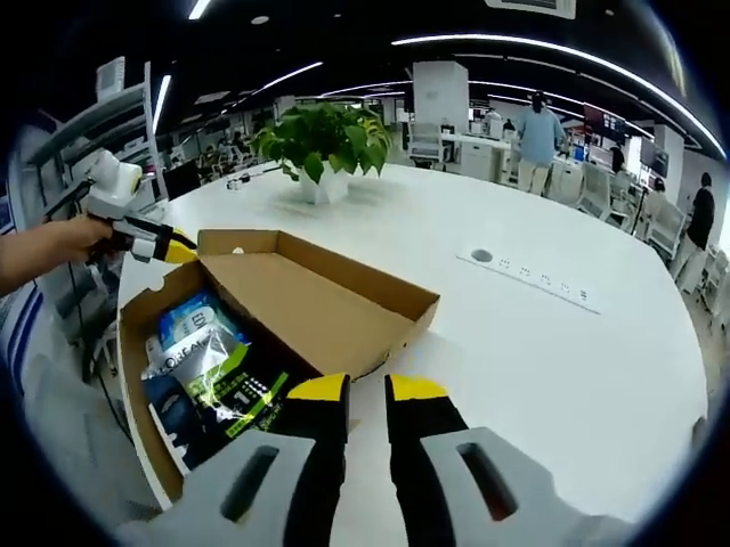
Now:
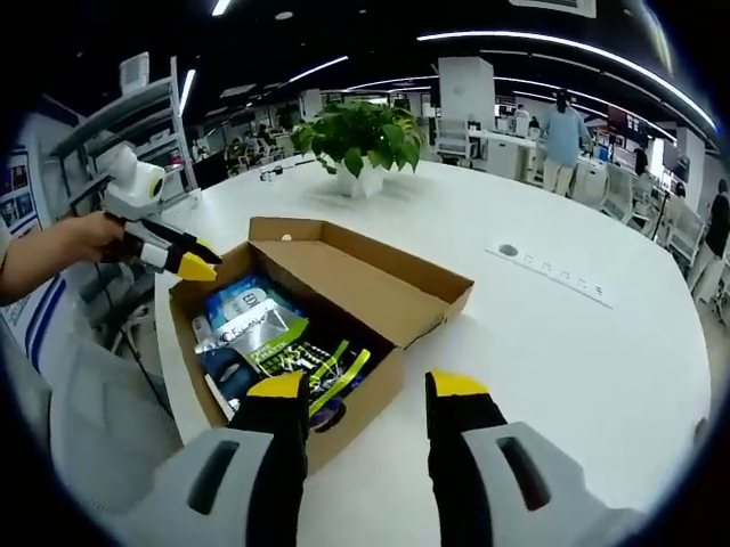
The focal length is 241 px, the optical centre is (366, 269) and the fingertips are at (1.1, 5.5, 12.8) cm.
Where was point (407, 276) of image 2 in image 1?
[367, 291]
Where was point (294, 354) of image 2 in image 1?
[231, 386]
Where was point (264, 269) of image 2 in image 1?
[213, 286]
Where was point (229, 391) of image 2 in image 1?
[169, 424]
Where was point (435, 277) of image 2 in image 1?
[397, 291]
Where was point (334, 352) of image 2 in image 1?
[272, 386]
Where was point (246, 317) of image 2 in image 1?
[191, 340]
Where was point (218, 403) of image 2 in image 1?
[160, 436]
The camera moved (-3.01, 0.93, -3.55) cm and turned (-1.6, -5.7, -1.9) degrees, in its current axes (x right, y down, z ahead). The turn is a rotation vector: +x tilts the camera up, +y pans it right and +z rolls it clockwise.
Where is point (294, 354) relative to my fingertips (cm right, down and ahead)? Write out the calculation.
In image 1: (231, 386)
Lens distortion: too large to triangulate
Depth by eye ≈ 20.8 cm
Right of the camera ≈ -6.7 cm
Down from the camera ≈ 8.0 cm
Offset = (right, down, depth) − fingertips = (-6.7, 8.0, 20.8) − (1.1, 5.5, 12.8) = (-7.8, 2.5, 8.0) cm
Between the fingers? no
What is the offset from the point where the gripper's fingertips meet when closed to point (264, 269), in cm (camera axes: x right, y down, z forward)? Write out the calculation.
In image 1: (213, 286)
Lens distortion: too large to triangulate
Depth by eye ≈ 33.5 cm
Right of the camera ≈ -15.2 cm
Down from the camera ≈ 0.0 cm
Offset = (right, down, depth) − fingertips = (-15.2, 0.0, 33.5) − (1.1, 5.5, 12.8) = (-16.3, -5.5, 20.7) cm
Between the fingers? no
